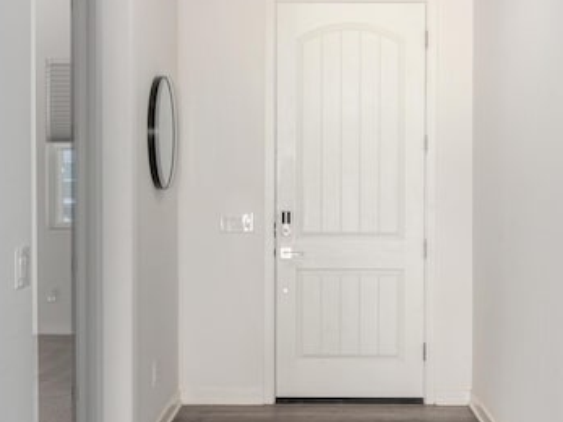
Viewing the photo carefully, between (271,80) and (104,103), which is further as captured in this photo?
(271,80)

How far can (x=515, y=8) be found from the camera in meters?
3.61

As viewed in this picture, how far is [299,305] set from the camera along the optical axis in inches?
184

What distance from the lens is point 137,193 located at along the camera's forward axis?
361cm

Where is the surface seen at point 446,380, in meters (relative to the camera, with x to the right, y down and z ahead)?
(0.96, 0.98, 4.62)

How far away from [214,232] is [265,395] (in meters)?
0.98

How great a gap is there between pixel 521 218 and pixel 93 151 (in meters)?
1.89

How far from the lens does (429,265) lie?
15.1 feet

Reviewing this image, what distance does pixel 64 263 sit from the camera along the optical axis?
6.92 m

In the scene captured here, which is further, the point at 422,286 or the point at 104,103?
the point at 422,286

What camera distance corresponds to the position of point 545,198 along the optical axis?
3.08 m

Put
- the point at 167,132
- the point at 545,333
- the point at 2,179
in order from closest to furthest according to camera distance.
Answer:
the point at 2,179
the point at 545,333
the point at 167,132

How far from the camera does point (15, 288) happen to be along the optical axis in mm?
2105

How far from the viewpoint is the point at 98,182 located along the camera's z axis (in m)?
3.53

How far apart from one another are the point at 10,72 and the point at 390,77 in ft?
9.43

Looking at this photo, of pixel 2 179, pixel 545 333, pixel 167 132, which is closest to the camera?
pixel 2 179

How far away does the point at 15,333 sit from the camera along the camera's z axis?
2101 millimetres

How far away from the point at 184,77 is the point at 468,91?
1632mm

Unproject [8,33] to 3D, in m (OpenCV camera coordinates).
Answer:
(-0.69, -0.45, 2.08)

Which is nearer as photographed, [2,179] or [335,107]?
[2,179]

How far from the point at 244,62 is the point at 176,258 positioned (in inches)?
46.7

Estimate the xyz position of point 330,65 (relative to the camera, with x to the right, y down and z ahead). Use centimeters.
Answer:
(28, -84, 464)

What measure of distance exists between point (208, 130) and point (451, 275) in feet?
5.34
